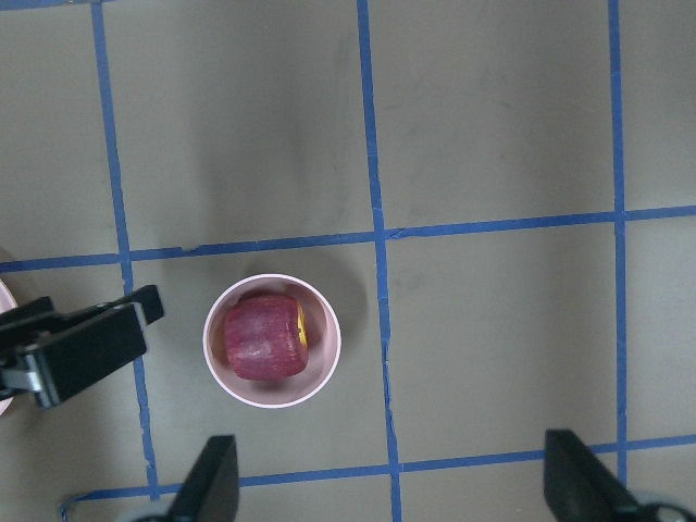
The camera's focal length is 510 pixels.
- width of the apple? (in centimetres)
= 7.0
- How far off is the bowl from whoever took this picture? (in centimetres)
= 46.3
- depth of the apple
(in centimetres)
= 42.2
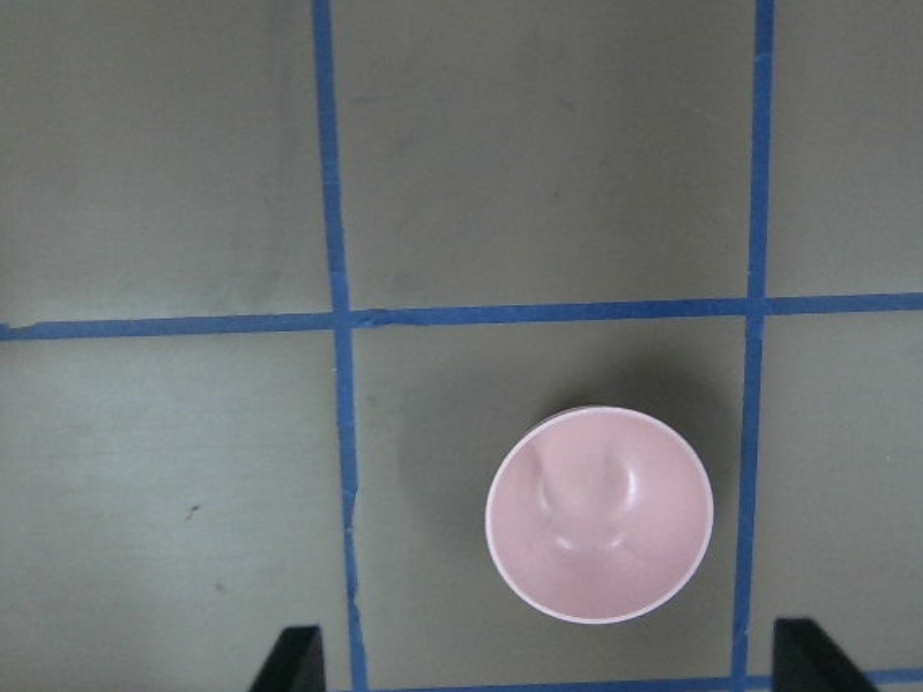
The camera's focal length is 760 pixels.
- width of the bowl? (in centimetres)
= 11.9
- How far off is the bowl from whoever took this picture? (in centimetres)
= 44.6
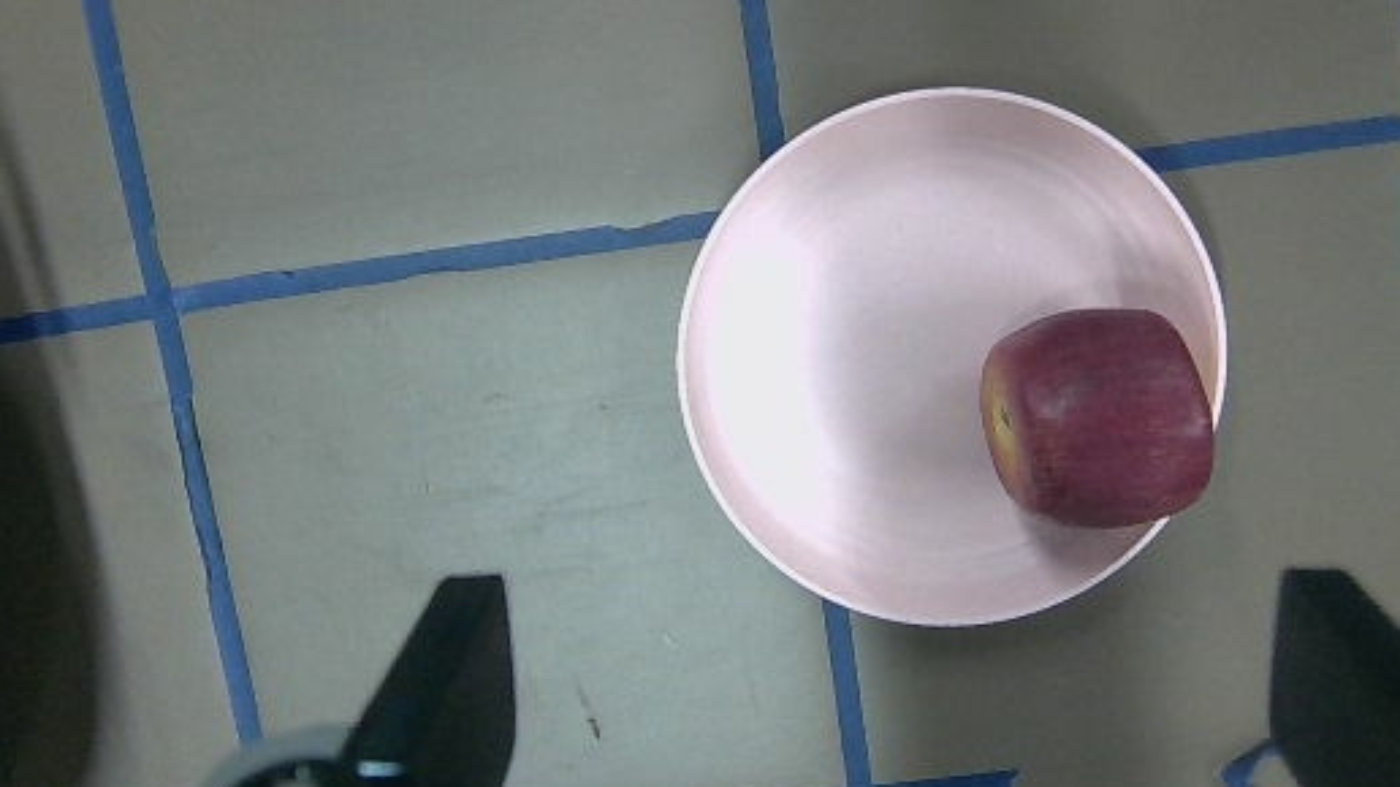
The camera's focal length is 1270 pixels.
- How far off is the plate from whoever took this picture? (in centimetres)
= 47.9
